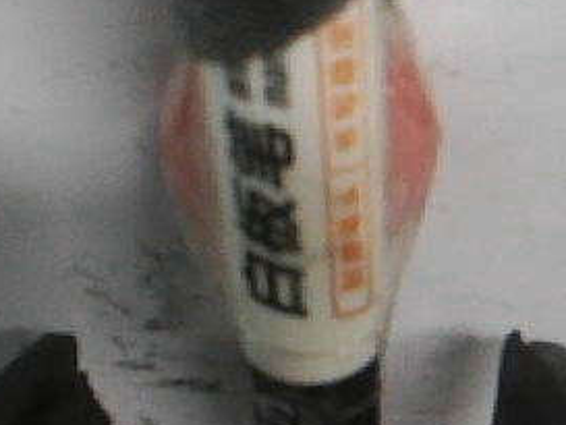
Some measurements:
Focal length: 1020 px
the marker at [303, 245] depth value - 92mm.
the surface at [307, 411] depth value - 104mm.
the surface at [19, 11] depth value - 106mm.
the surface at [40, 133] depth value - 114mm.
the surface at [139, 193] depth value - 119mm.
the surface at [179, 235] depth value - 122mm.
